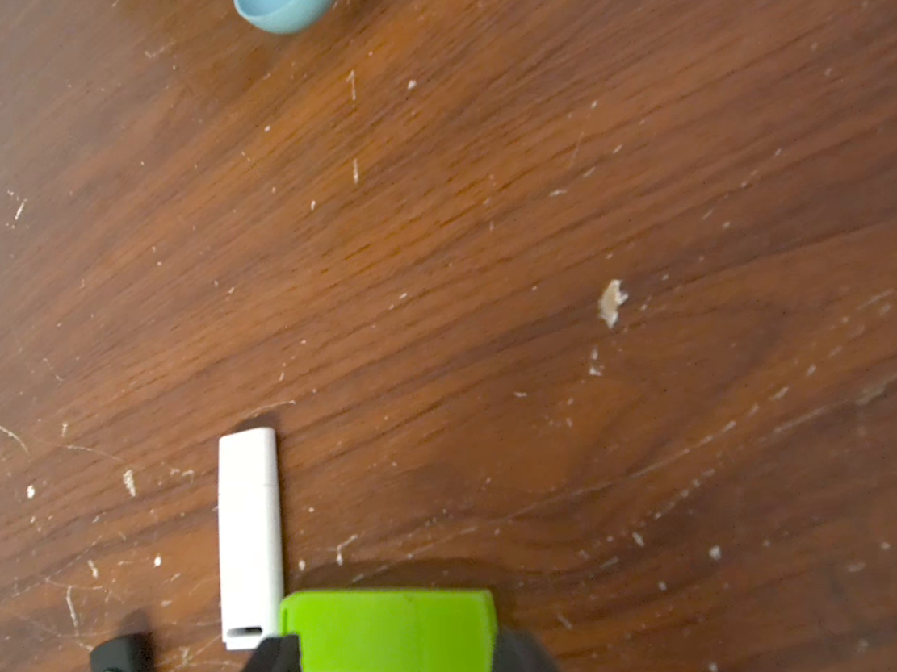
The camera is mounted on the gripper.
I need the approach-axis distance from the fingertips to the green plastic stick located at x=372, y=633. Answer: 1.1 inches
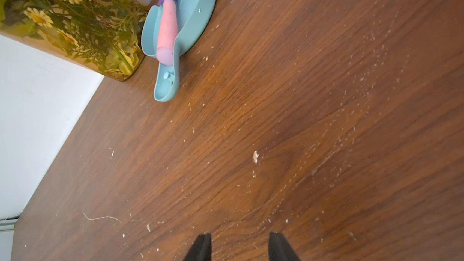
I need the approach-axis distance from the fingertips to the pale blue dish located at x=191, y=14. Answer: 8.1 inches
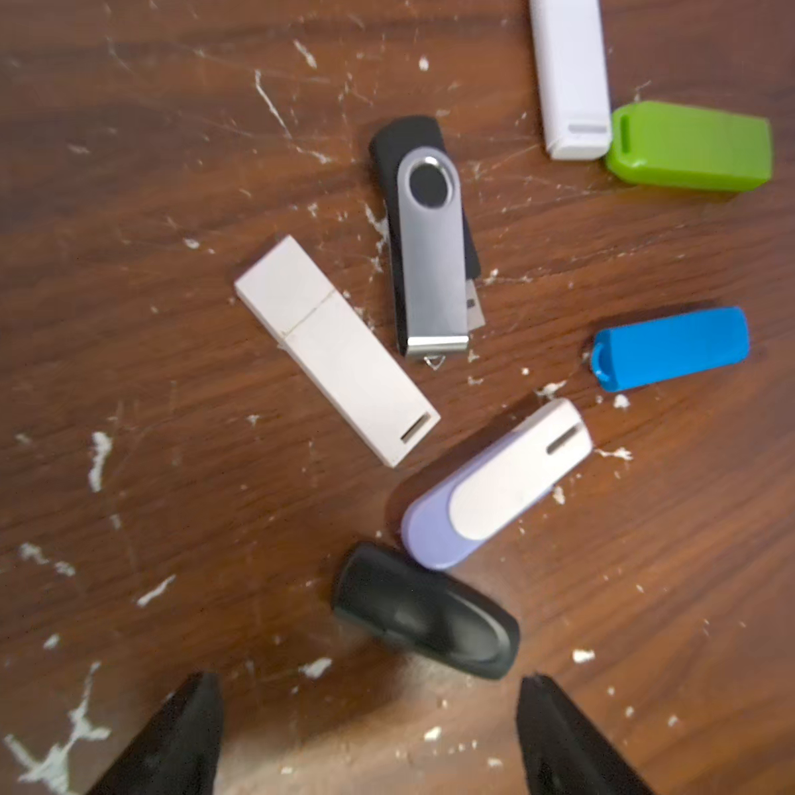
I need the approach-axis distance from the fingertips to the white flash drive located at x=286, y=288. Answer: 2.0 inches
